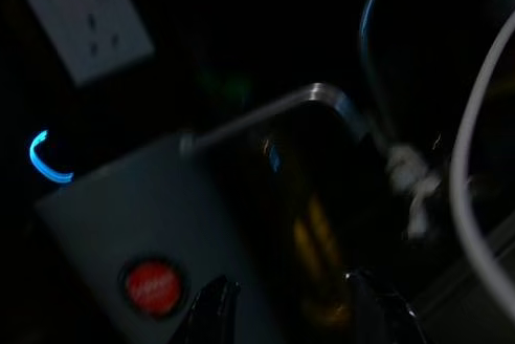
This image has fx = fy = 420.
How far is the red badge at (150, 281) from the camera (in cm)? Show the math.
True size: about 3.8 cm
Edge pixels: (138, 262), (172, 313)
Size in pixels = sqrt((172 - 138)^2 + (313 - 262)^2) = 61 px
Depth = focal length * true size / size in pixels = 420 * 3.8 / 61 = 26.2 cm
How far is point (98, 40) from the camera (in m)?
0.385
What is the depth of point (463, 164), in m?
0.336
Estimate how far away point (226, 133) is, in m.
0.256
